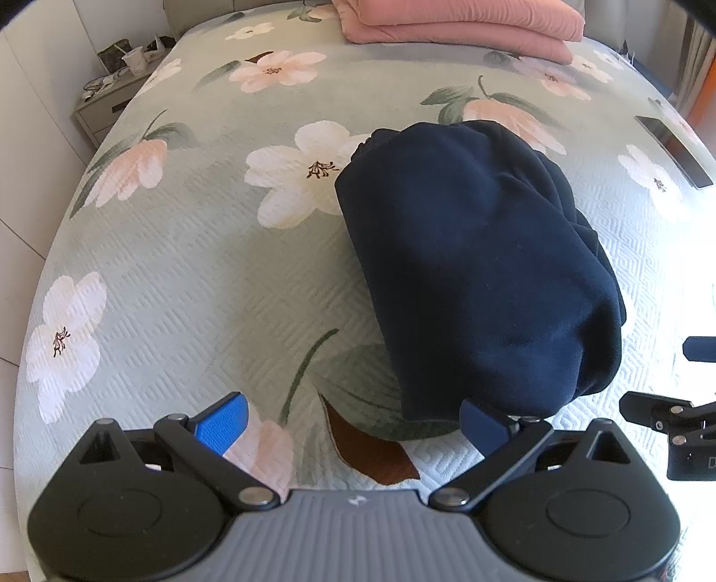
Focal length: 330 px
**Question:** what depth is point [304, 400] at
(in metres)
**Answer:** Looking through the camera, point [304, 400] is about 0.28 metres away.

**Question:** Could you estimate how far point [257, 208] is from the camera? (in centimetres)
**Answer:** Point [257, 208] appears at a camera distance of 37 centimetres.

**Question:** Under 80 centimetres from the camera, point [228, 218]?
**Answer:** Yes

